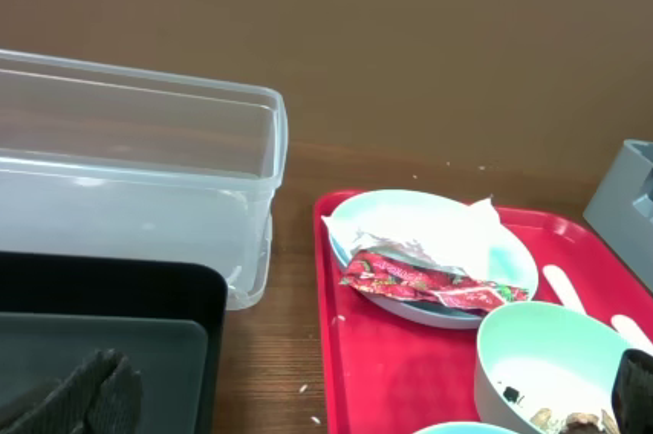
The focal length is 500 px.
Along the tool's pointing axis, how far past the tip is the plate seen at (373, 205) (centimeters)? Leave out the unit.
35.9

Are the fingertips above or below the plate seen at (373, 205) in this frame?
below

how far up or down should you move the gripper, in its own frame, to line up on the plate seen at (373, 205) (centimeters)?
14.4 down

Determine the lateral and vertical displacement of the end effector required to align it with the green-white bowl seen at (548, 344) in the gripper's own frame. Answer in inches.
4.7 right / 6.6 down

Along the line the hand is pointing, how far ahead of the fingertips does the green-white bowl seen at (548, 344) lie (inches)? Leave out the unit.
7.6

